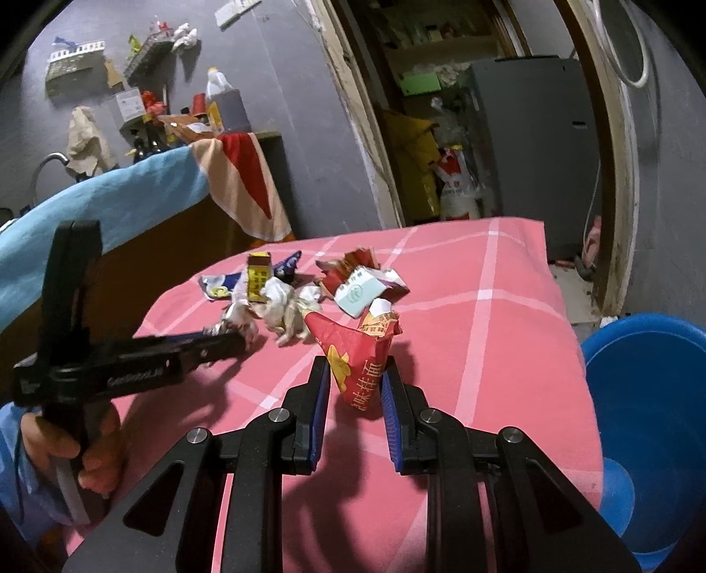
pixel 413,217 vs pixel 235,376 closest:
Pixel 235,376
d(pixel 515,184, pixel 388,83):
1187 mm
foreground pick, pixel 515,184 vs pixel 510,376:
Pixel 510,376
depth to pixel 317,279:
277 mm
